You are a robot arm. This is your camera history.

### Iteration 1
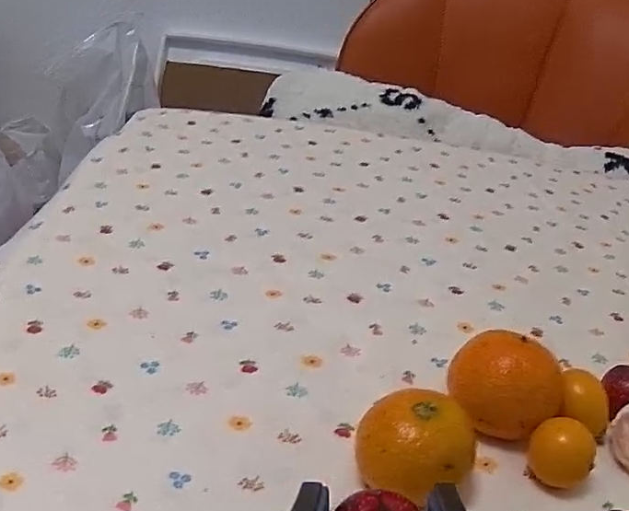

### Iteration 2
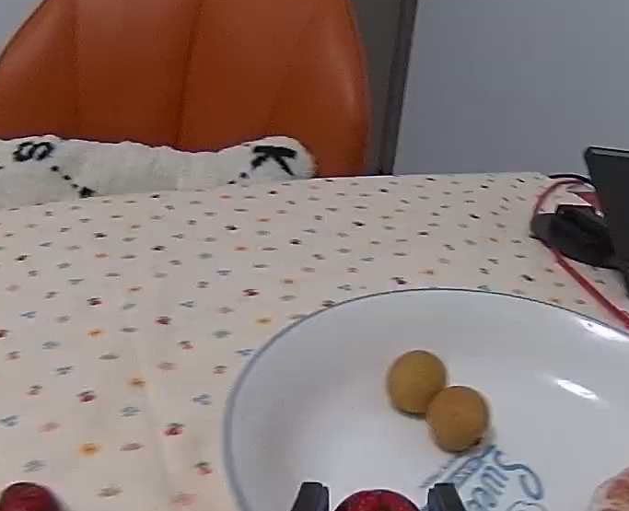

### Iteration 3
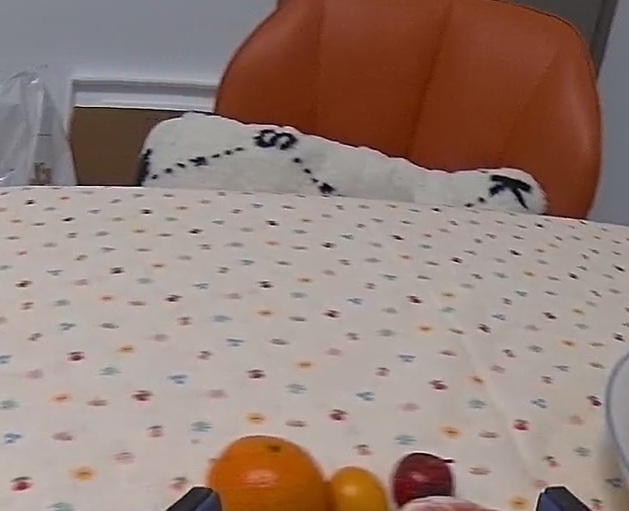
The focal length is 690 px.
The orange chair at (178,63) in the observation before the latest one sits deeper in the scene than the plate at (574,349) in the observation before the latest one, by 513 mm.
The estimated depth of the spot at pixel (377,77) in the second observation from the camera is 1870 mm.
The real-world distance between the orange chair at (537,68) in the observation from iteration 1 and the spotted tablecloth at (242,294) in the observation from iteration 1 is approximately 691 mm.
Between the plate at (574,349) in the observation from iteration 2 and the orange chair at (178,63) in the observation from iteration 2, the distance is 653 mm.
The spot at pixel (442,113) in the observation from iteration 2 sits 1719 mm from the camera.
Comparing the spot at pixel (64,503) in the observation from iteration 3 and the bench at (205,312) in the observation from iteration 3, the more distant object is the bench at (205,312) in the observation from iteration 3.
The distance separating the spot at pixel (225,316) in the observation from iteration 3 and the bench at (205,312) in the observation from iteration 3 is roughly 11 mm.
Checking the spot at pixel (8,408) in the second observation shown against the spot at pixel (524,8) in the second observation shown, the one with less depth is the spot at pixel (8,408) in the second observation shown.
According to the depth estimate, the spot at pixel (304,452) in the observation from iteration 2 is 250 mm from the camera.
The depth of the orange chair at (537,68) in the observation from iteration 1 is 854 mm.
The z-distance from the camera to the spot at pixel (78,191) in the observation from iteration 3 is 495 mm.
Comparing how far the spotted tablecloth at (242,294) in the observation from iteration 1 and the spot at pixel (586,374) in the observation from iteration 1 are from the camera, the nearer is the spot at pixel (586,374) in the observation from iteration 1.
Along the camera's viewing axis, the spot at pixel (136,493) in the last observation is 247 mm out.
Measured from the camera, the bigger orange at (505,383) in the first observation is 232 mm away.
